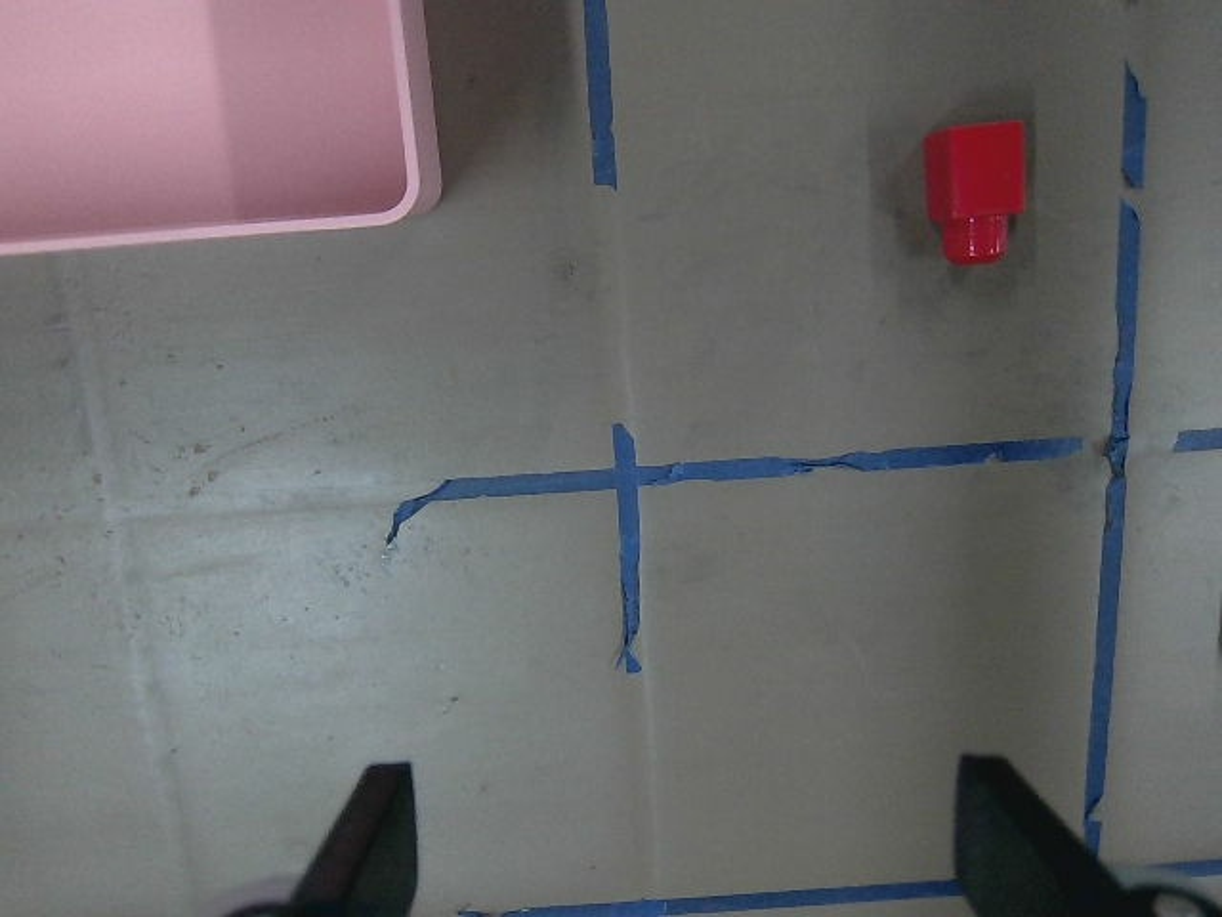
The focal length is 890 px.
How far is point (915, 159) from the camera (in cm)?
39.8
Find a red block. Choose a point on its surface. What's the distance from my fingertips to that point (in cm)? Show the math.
Where the fingertips would meet: at (680, 778), depth ≈ 16.0 cm
Red block: at (974, 161), depth ≈ 36.8 cm
Ahead = object depth - fingertip depth = 36.8 - 16.0 = 20.8 cm
Right of the fingertips ≈ 13.7 cm
Down from the fingertips ≈ -18.1 cm
Total distance = sqrt(ahead^2 + right^2 + down^2) = sqrt(20.8^2 + 13.7^2 + (-18.1)^2) = 30.8 cm
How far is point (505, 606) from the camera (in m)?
0.441
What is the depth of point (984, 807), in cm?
13.4
